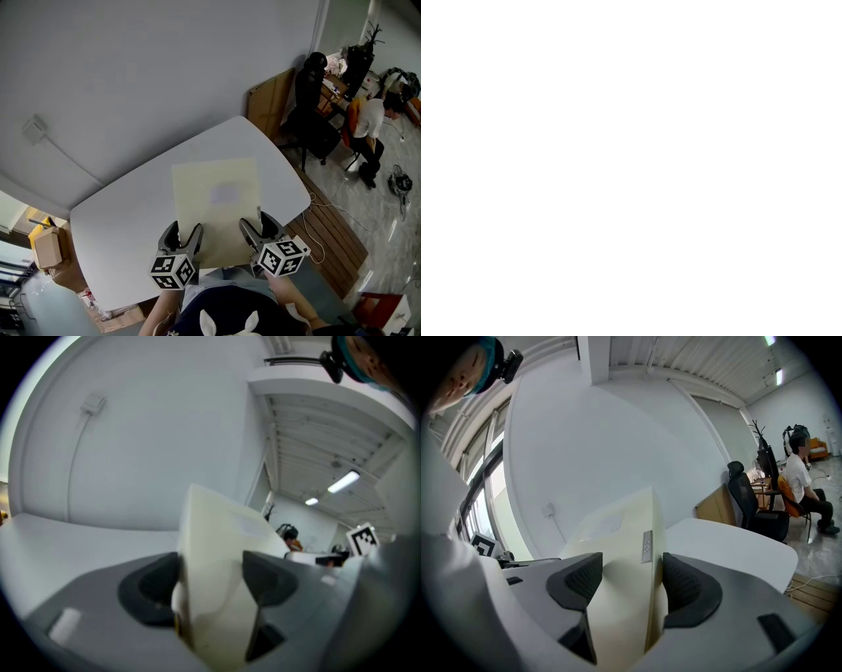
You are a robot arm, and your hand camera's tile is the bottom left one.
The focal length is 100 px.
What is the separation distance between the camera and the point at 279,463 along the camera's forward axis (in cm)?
243.2

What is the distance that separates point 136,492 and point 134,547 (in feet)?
0.867

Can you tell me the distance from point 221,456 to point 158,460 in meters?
0.524

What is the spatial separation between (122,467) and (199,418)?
52.5cm

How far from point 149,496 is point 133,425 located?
1.172ft

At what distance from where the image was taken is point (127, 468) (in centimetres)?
35.1

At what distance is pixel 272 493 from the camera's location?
4.381 m

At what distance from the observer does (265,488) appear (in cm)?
326.4

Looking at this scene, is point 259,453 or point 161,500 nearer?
point 161,500

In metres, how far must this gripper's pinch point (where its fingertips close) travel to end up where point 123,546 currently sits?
0.389

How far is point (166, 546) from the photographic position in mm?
391

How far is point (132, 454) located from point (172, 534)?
450 millimetres

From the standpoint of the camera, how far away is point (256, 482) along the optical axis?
161.0 centimetres

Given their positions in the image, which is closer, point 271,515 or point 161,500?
point 161,500

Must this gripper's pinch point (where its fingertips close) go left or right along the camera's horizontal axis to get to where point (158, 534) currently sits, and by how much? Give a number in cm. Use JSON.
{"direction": "left", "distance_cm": 27.6}

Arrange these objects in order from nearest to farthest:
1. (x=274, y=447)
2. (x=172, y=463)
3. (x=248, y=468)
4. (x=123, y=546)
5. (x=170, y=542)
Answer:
(x=123, y=546) → (x=170, y=542) → (x=172, y=463) → (x=248, y=468) → (x=274, y=447)

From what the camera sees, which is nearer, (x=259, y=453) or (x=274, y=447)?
(x=259, y=453)

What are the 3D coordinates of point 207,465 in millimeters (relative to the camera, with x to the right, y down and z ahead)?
(-32, -284, 712)

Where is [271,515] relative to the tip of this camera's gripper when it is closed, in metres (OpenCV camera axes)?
(2.960, 0.560, 4.358)

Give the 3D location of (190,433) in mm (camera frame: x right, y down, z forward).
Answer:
(-130, -412, 509)

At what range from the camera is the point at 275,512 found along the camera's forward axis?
4321 millimetres

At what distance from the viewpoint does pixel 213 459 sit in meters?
0.731

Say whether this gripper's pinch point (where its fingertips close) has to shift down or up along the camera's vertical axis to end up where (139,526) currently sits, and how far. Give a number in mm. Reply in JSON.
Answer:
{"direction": "down", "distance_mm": 81}

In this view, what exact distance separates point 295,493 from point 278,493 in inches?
33.25

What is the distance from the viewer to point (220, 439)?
27.69 inches

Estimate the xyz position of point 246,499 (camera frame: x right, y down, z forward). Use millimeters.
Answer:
(592, -72, 1633)

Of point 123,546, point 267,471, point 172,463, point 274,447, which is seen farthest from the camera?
point 267,471
